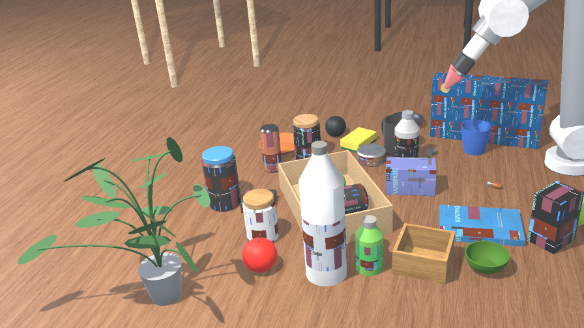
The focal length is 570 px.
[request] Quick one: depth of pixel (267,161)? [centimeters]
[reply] Roughly 161 cm.
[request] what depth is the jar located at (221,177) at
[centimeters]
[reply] That's 141 cm.
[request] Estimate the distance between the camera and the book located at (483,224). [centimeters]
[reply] 131 cm or so.
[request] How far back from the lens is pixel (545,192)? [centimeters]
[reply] Looks like 121 cm.
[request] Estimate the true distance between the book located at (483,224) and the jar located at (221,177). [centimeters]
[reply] I get 64 cm.
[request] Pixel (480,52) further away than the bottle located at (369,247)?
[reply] Yes
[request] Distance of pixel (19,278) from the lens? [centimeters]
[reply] 128 cm or so.
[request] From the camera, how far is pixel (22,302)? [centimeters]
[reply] Pixel (22,302) sits about 121 cm away.
